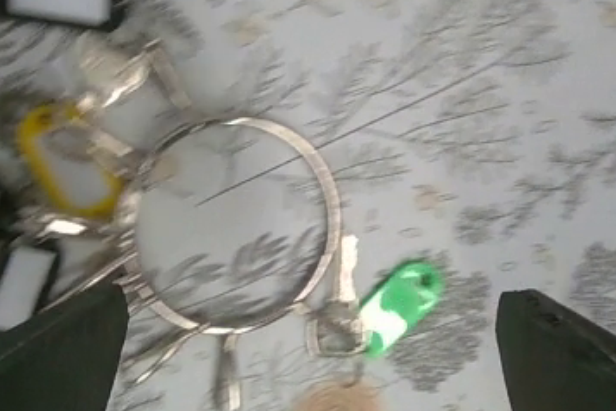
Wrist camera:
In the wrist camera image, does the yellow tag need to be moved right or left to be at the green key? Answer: right
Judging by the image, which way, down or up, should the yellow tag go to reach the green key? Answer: down
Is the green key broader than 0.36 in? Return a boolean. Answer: True
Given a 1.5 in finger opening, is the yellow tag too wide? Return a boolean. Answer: False
